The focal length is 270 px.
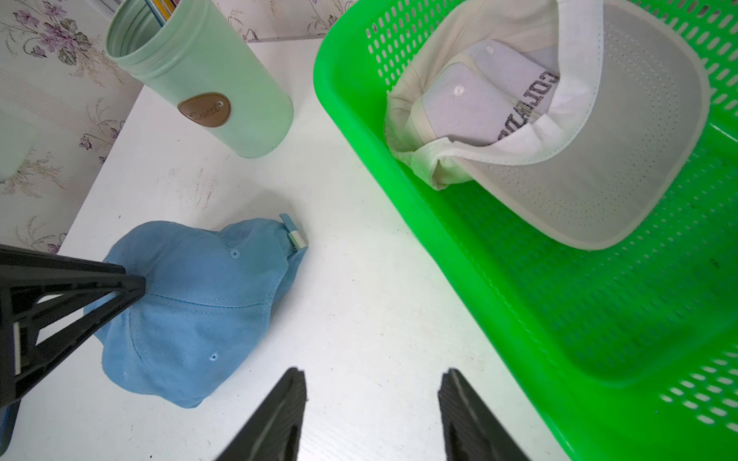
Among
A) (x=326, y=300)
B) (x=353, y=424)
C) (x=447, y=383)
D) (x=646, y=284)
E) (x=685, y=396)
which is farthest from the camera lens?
(x=326, y=300)

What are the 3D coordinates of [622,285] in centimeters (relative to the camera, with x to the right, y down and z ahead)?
(18.8, 3.8, 20.0)

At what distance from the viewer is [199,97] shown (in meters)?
0.270

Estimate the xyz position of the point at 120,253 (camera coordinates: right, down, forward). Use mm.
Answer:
(-193, 17, 206)

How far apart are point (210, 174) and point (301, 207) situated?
0.567 ft

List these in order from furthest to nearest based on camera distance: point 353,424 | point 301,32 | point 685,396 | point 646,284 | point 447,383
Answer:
1. point 301,32
2. point 353,424
3. point 646,284
4. point 685,396
5. point 447,383

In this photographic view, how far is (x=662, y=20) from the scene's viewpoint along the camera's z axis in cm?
20.4

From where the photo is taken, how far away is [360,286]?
0.268 metres

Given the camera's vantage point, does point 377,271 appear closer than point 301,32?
Yes

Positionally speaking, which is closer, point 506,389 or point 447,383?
point 447,383

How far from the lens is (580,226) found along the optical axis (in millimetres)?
194

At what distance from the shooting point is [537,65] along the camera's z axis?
23.5 centimetres

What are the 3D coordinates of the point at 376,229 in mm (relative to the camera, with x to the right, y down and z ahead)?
(8, -1, 280)

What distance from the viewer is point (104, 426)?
323mm

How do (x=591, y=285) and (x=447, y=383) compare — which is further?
(x=591, y=285)

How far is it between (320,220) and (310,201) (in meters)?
0.028

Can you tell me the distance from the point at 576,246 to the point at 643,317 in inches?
2.73

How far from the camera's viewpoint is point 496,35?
0.864ft

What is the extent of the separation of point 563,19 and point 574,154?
111 millimetres

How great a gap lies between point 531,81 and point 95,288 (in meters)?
0.357

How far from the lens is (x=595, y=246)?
0.190 m

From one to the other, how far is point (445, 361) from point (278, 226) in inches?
7.88

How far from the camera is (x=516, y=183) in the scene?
0.196 metres
